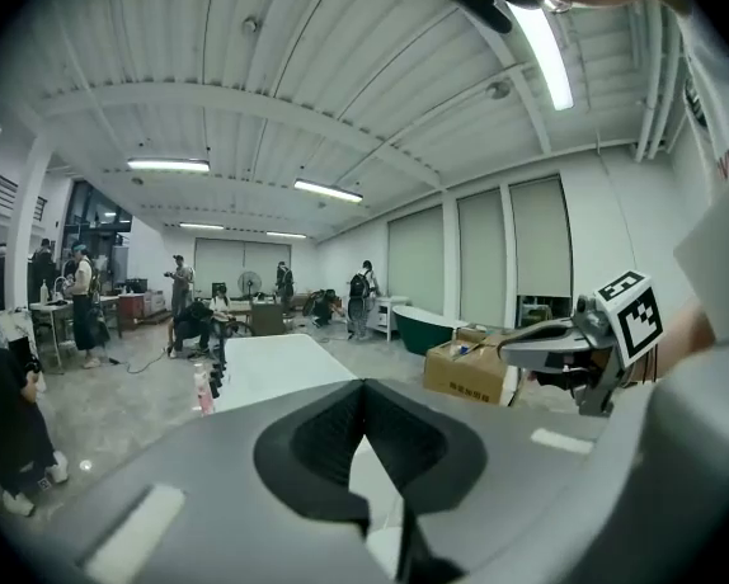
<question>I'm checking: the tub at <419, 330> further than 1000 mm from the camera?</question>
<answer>yes</answer>
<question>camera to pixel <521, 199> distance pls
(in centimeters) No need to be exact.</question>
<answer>Roughly 219 cm from the viewpoint.</answer>
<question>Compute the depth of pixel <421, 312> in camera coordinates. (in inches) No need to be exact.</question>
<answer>Around 130 in.</answer>
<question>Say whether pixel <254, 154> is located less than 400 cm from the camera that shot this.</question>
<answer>yes</answer>
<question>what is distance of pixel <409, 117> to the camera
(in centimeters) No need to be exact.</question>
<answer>Around 165 cm.</answer>
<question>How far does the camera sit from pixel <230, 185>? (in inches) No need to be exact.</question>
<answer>Looks like 113 in.</answer>
